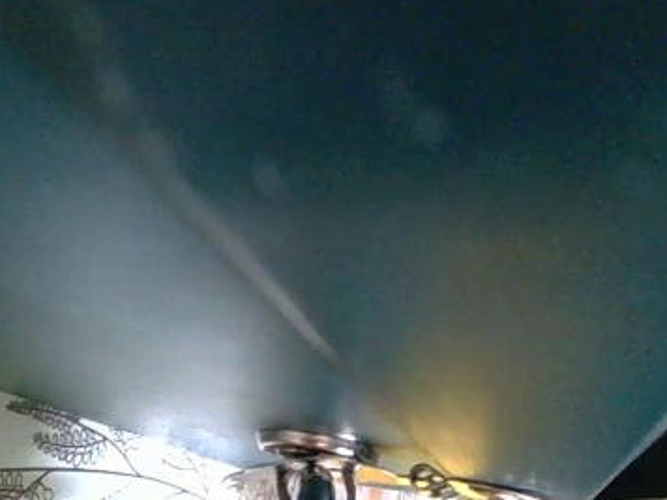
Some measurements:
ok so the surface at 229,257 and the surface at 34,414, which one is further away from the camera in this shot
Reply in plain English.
It's the surface at 34,414.
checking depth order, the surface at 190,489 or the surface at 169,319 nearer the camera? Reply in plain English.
The surface at 169,319 is closer to the camera.
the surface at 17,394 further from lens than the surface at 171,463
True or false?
false
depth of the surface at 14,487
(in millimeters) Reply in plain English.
96mm from the camera.
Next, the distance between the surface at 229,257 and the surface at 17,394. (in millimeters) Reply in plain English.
Somewhere around 54mm.
